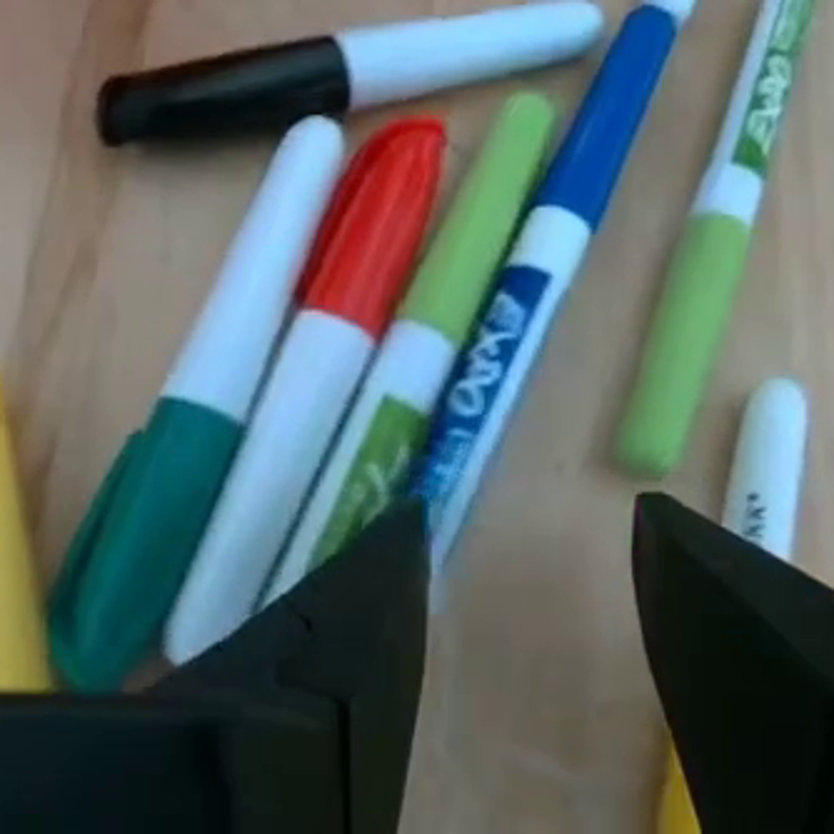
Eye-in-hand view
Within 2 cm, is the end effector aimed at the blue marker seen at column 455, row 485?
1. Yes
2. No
1
